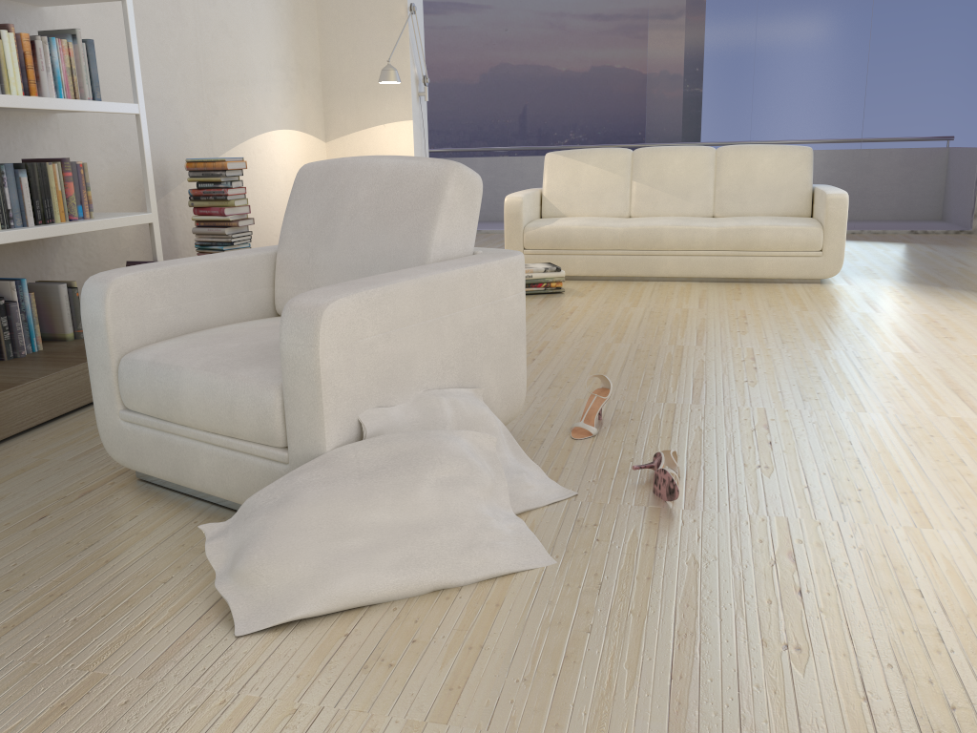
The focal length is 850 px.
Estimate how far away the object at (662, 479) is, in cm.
222.5
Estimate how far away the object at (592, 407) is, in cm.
269.7
